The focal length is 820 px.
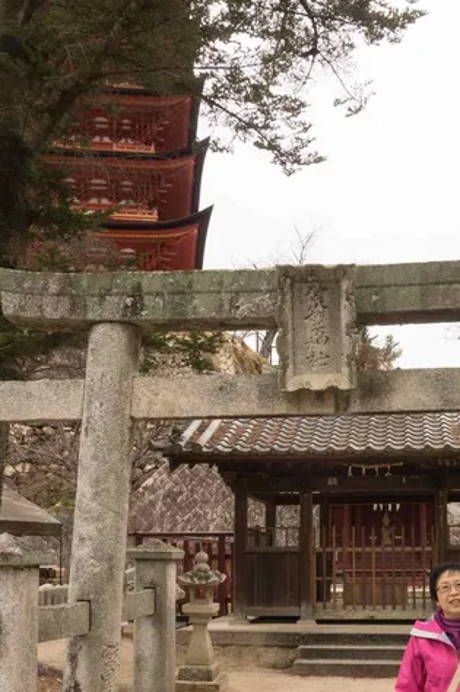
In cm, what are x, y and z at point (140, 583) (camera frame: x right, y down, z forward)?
(-74, 196, 662)

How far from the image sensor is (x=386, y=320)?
5755mm

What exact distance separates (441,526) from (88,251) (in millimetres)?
7162

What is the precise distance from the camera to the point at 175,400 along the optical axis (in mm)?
5715

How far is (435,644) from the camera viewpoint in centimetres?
366

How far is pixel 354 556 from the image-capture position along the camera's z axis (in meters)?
13.5

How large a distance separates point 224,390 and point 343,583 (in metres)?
8.99

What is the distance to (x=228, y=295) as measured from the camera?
5.75m

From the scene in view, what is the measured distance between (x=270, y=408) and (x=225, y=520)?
21.6 meters

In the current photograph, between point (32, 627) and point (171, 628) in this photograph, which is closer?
point (32, 627)

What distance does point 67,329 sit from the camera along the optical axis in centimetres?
615

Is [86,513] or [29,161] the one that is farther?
[29,161]

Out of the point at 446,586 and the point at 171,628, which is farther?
the point at 171,628

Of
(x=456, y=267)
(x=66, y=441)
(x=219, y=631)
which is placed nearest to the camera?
(x=456, y=267)

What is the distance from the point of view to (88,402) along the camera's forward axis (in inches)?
225

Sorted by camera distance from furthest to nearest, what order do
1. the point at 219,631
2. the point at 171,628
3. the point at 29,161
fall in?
1. the point at 219,631
2. the point at 29,161
3. the point at 171,628

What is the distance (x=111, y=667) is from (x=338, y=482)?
29.5 ft

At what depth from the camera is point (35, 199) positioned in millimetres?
10497

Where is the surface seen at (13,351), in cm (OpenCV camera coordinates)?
(-220, 8, 869)

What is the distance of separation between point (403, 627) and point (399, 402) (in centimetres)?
835

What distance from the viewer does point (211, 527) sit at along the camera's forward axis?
26.3 meters

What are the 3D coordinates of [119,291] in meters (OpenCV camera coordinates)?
(-0.76, -0.36, 5.86)

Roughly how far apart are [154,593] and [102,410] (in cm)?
176
